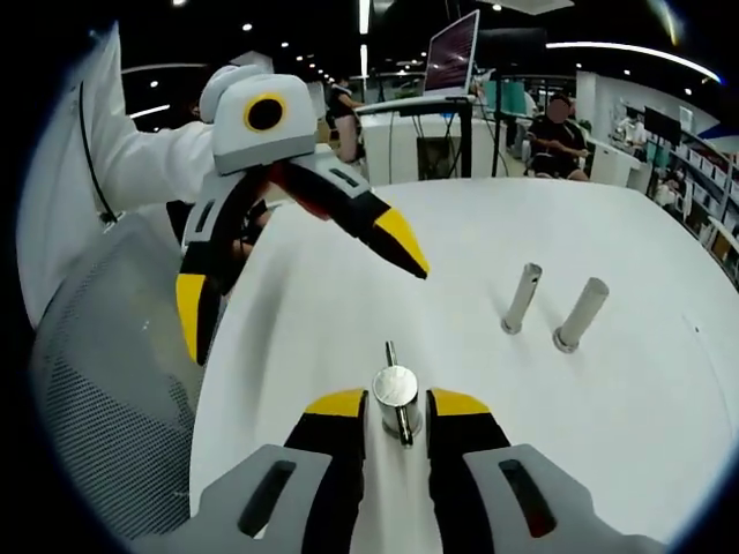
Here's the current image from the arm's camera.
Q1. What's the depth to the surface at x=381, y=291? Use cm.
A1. 23.3 cm

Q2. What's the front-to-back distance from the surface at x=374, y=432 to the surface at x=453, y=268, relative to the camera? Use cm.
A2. 11.2 cm

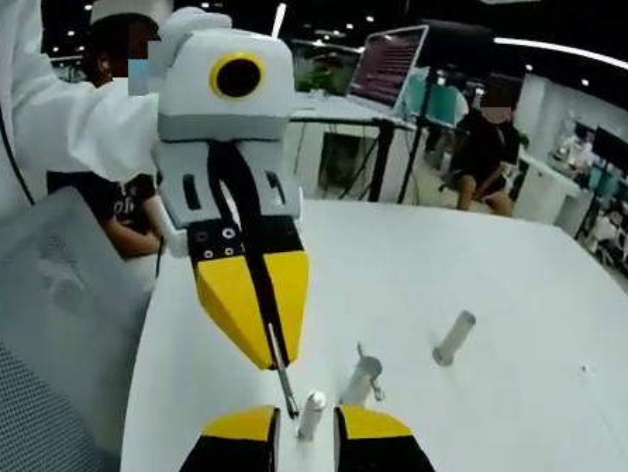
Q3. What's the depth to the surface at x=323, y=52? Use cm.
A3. 458.8 cm

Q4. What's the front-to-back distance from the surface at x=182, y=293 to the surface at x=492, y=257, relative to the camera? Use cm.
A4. 18.8 cm

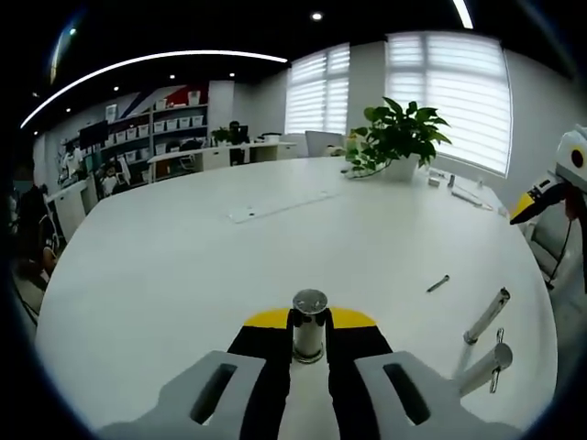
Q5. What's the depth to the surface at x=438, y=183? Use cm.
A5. 73.6 cm

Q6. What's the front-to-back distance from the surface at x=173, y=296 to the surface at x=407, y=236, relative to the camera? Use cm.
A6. 14.5 cm

